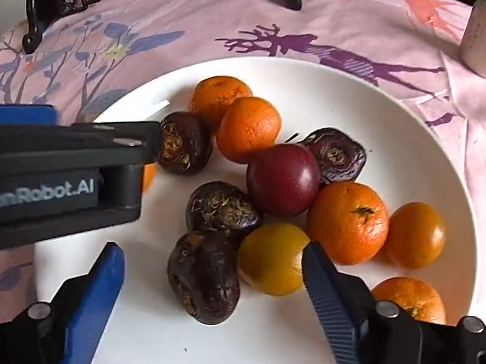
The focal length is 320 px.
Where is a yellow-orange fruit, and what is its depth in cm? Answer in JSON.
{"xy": [272, 258], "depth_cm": 13.7}
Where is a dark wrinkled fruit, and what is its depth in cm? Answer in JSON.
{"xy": [202, 276], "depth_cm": 13.3}
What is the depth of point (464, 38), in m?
0.266
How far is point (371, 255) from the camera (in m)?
0.142
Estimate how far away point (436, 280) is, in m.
0.133
